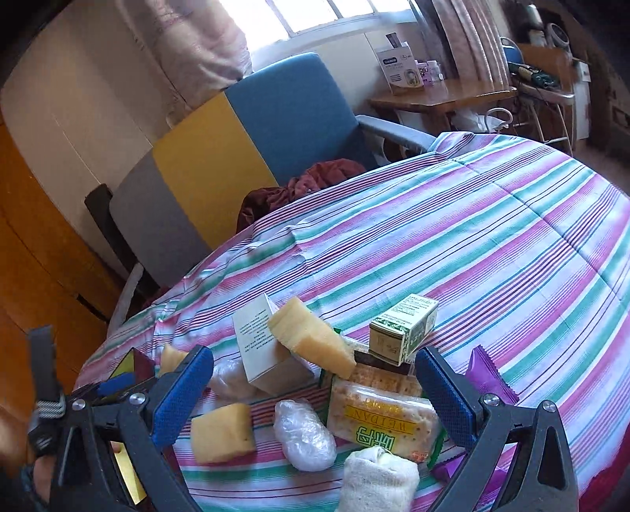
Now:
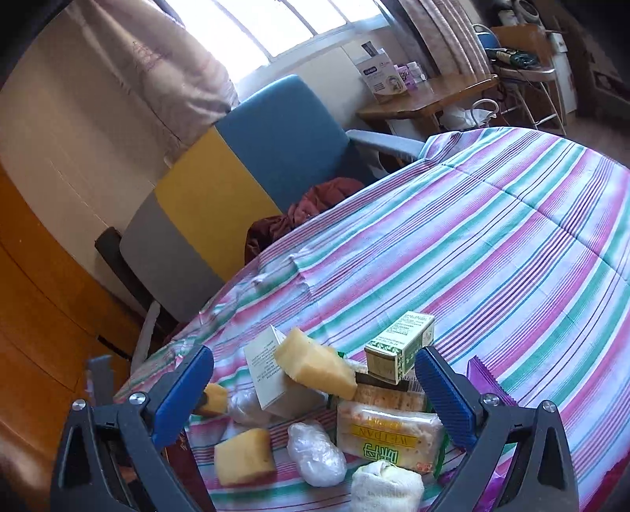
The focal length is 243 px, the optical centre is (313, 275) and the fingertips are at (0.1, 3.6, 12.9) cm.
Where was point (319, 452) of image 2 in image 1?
[309, 433]
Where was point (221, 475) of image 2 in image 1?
[197, 451]
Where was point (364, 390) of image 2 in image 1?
[361, 371]
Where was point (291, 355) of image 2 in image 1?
[289, 324]
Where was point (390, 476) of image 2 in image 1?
[387, 464]
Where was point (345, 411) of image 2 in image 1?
[341, 391]
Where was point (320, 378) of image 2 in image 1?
[320, 352]
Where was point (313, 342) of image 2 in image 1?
[312, 314]
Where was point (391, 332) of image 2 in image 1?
[396, 312]
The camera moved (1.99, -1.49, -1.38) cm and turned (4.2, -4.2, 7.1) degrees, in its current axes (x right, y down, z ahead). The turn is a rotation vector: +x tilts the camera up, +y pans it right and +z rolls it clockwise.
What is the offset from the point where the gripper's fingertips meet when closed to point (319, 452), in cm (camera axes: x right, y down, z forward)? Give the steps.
Same point in image 1: (309, 433)
Lens distortion: significant, but it mostly cancels in the depth
Corrected for the turn = (309, 433) rotated by (-4.2, 4.2, -7.1) degrees = (349, 459)
Disparity in x = 349 - 319 = 30 px
Pixels from centre = 349 - 313 = 36 px
Depth = (focal length * move right - pixels from centre * move ahead) / disparity = (243 * 1.99 - 36 * (-1.38)) / 30 = (483.57 - (-49.68)) / 30 = 533.25 / 30 = 17.8 cm
Right of the camera ≈ 0.5 cm
Down from the camera ≈ 16.0 cm
From the fingertips = (right, down, depth) - fingertips = (0.5, 16.0, 17.8) - (0.1, 3.6, 12.9) = (0.4, 12.4, 4.9) cm
Would the fingertips close on that exact spot? no
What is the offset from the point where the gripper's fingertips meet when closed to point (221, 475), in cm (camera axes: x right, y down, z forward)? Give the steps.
Same point in image 1: (197, 451)
Lens distortion: too large to triangulate
Estimated depth ≈ 18.8 cm
Right of the camera ≈ -10.4 cm
Down from the camera ≈ 22.3 cm
From the fingertips = (right, down, depth) - fingertips = (-10.4, 22.3, 18.8) - (0.1, 3.6, 12.9) = (-10.5, 18.7, 5.9) cm
Would the fingertips close on that exact spot? no
